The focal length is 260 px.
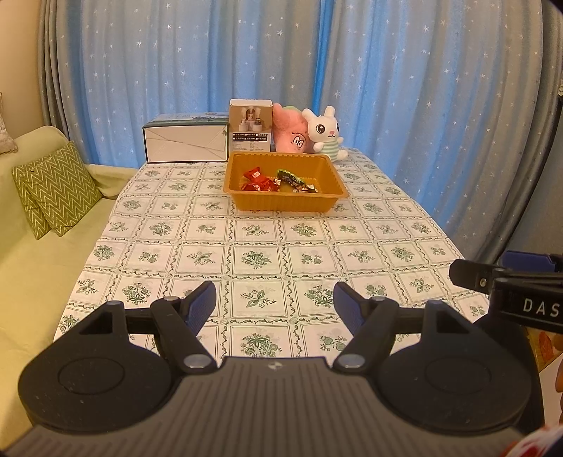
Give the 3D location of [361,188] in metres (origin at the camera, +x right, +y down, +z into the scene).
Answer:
(0.247, -0.098, 0.724)

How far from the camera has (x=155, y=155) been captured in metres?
0.76

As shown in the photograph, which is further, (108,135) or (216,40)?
(108,135)

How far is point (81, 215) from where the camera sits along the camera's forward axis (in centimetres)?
104.8

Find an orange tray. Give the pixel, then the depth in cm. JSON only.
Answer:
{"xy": [286, 206], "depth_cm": 58.7}

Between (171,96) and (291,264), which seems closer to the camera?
(291,264)

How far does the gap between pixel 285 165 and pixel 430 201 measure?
0.89m

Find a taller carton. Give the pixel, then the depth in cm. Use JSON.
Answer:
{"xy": [251, 126], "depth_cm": 77.5}

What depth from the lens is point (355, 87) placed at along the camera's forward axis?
879 mm

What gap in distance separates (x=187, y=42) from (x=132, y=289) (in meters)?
1.00

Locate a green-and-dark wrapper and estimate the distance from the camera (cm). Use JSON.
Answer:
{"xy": [293, 178], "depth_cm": 67.0}

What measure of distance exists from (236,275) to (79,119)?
1.41m

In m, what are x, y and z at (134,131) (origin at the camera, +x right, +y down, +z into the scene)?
(-0.717, -0.468, 1.154)

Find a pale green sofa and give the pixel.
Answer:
(31,246)

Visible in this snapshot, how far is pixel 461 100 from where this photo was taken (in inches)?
33.22

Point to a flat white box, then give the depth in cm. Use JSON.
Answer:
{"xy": [186, 142], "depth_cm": 75.9}

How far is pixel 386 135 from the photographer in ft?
3.37

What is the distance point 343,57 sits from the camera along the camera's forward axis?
816 mm

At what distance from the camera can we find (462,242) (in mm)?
1181

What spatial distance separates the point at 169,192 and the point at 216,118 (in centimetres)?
31.1

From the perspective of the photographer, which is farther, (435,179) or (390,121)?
(435,179)

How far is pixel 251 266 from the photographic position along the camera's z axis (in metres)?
0.46

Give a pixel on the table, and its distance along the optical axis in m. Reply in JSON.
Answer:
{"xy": [352, 253], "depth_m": 0.500}
